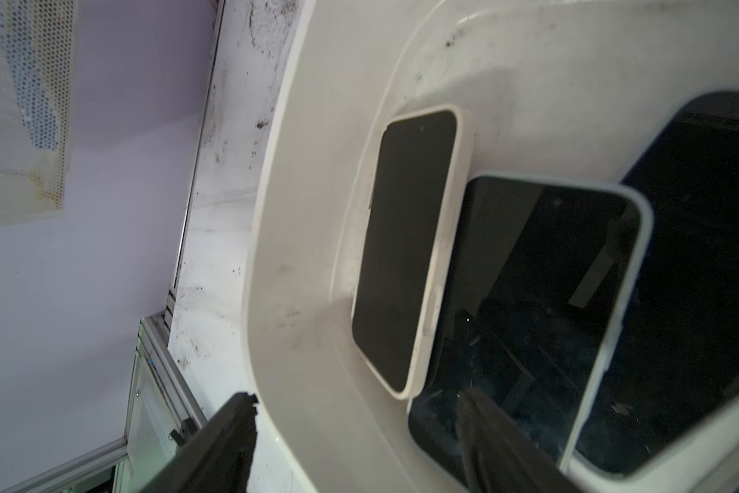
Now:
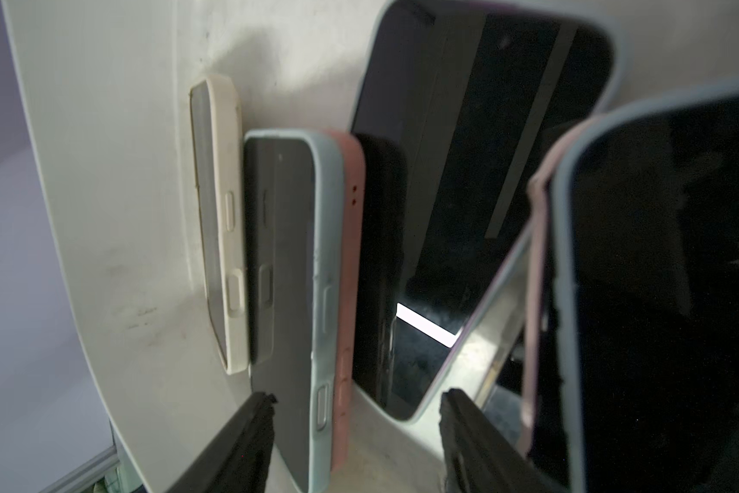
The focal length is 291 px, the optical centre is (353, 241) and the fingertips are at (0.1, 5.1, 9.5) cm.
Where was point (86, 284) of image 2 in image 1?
[262, 277]
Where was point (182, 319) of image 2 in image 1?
[318, 327]
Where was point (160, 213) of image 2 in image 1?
[329, 224]
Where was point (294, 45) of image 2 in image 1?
[534, 105]
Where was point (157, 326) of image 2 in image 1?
[299, 329]
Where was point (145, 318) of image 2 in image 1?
[292, 319]
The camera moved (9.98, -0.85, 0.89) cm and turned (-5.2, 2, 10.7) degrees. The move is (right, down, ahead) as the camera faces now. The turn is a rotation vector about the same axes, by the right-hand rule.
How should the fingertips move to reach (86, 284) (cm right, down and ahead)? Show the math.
In image 1: (262, 277)
Lens distortion: small
Without the rotation = (262, 277) rotated by (5.2, -2, -10.7) degrees = (258, 268)
Shift in x = 258 − 86 = 172 px
Pixels from centre = 258 − 353 = -95 px
Depth = (focal length × move right − pixels from centre × move ahead) / shift = (291 × 9.98 − (-95) × 0.89) / 172 = (2904.18 − (-84.55)) / 172 = 2988.73 / 172 = 17.4 cm
Right of the camera ≈ -16.1 cm
Down from the camera ≈ 2.4 cm
From the fingertips = (right, down, depth) − fingertips = (-16.1, 2.4, 17.4) − (0.1, 5.1, 9.5) = (-16.2, -2.7, 7.9) cm
Between the fingers? no
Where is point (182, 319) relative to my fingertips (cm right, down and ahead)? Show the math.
In image 1: (318, 327)
Lens distortion: small
Without the rotation = (318, 327) rotated by (5.2, -2, -10.7) degrees = (322, 305)
Shift in x = 322 − 182 = 140 px
Pixels from centre = 322 − 353 = -31 px
Depth = (focal length × move right − pixels from centre × move ahead) / shift = (291 × 9.98 − (-31) × 0.89) / 140 = (2904.18 − (-27.59)) / 140 = 2931.77 / 140 = 20.9 cm
Right of the camera ≈ -12.3 cm
Down from the camera ≈ 5.3 cm
From the fingertips = (right, down, depth) − fingertips = (-12.3, 5.3, 20.9) − (0.1, 5.1, 9.5) = (-12.4, 0.2, 11.4) cm
Between the fingers? no
